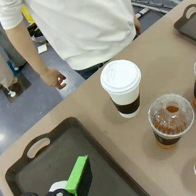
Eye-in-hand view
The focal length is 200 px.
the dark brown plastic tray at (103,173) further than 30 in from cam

No

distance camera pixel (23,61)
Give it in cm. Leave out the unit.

210.4

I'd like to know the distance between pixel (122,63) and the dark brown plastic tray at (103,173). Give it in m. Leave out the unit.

0.281

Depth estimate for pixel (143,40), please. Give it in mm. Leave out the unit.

691

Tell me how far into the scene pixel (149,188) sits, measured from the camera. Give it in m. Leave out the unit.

0.445

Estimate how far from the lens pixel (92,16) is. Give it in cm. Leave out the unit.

60.2

